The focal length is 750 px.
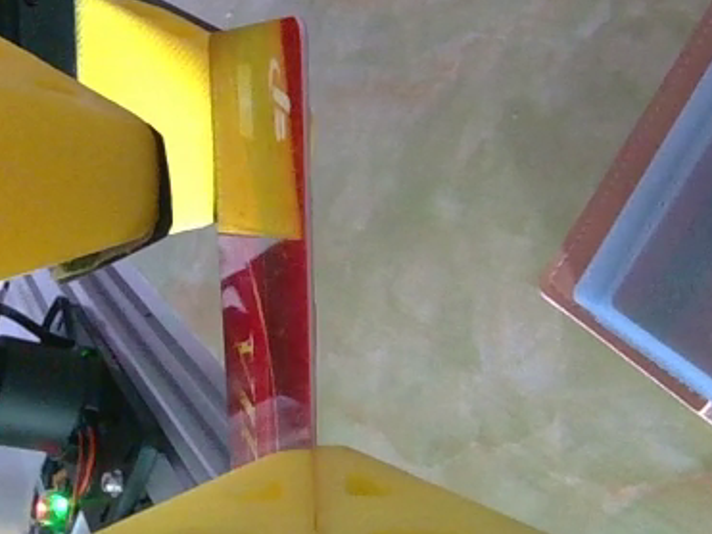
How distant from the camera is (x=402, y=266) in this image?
11.04 inches

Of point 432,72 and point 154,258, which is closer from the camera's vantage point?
point 432,72

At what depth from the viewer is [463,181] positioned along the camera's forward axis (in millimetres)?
267

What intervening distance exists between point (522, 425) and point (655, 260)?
0.205ft

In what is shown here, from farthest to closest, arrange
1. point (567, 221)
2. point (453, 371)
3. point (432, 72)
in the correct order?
point (432, 72) > point (453, 371) > point (567, 221)

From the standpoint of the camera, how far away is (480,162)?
0.262m

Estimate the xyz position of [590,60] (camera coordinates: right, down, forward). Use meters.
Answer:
(0.074, -0.065, 0.237)

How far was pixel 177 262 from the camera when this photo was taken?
0.433m

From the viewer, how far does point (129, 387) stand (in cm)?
43.3

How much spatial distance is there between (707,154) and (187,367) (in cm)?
28.1

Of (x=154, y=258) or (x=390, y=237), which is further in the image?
(x=154, y=258)

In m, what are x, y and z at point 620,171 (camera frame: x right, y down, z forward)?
(0.075, -0.027, 0.216)

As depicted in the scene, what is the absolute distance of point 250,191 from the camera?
12.2cm

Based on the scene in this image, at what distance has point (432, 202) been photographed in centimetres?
27.7

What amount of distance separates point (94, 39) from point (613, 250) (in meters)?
0.141

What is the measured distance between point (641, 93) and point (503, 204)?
0.181 feet

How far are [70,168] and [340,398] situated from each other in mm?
214

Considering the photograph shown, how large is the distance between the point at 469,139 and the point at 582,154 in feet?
0.164

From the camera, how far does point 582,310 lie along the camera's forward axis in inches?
8.42

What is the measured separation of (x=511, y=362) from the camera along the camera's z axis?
23.2cm

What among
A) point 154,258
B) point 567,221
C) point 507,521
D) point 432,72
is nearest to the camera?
point 507,521

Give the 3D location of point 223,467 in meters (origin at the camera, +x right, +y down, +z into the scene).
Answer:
(-0.060, 0.090, 0.344)

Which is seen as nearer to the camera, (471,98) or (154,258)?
(471,98)
